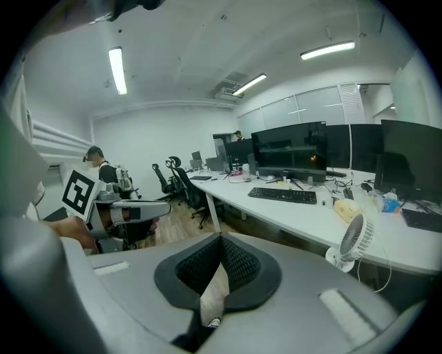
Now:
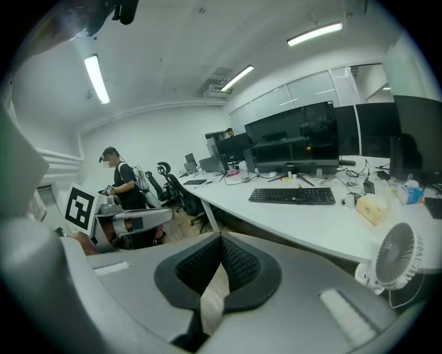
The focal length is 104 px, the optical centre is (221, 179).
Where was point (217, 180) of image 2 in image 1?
[222, 178]
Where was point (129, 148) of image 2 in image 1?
[139, 140]
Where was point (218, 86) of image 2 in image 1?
[230, 89]
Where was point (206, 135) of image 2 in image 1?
[214, 136]
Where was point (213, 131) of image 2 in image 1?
[221, 132]
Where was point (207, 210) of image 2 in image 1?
[210, 203]
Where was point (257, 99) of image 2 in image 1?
[266, 107]
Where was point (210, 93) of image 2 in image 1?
[222, 96]
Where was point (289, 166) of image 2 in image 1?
[285, 171]
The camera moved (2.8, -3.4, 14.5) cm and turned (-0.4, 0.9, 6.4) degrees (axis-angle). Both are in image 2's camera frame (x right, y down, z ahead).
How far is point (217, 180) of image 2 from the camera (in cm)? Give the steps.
In image 1: (222, 178)
Lens distortion: small
Corrected for the turn = (222, 178) rotated by (0.4, -0.9, -6.4) degrees = (220, 177)
Shift in x = 220 - 217 = 3 px, too small to triangulate
Depth by eye ≈ 120.3 cm
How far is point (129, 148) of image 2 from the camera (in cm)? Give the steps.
In image 1: (139, 140)
Lens distortion: too large to triangulate
Depth by eye ≈ 228.5 cm
